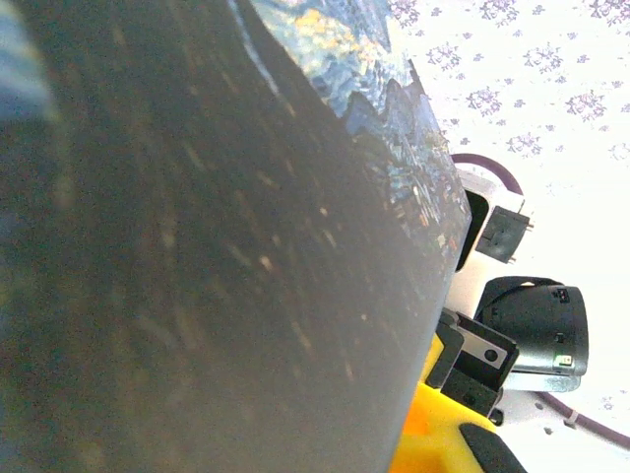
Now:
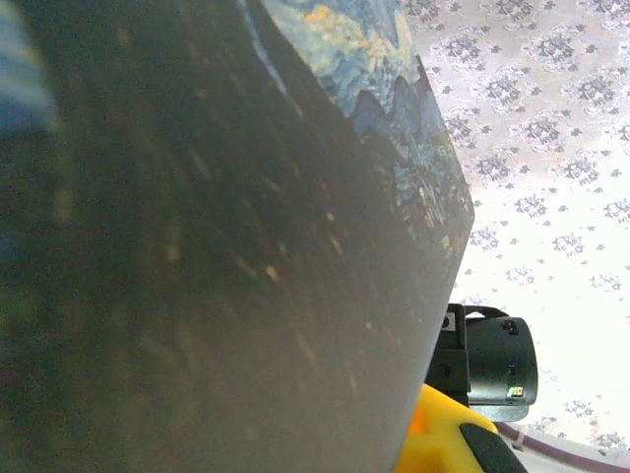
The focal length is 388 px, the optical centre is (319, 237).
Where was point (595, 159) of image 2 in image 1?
out of view
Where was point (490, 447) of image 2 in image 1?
on the gripper
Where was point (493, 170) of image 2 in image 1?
[585, 110]
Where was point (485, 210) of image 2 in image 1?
[570, 156]
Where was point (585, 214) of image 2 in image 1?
out of view
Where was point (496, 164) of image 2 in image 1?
[590, 101]
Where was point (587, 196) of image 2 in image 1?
out of view
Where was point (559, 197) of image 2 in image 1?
out of view
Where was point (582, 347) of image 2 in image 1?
out of view
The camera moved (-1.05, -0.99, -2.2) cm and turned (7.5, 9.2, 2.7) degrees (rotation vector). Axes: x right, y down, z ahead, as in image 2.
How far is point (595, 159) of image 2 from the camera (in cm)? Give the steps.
Match in image 1: out of view, so can't triangulate
Depth by eye ≈ 58.4 cm
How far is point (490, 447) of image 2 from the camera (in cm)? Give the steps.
Match in image 1: it moves with the camera, so can't triangulate
Depth by eye ≈ 5.6 cm
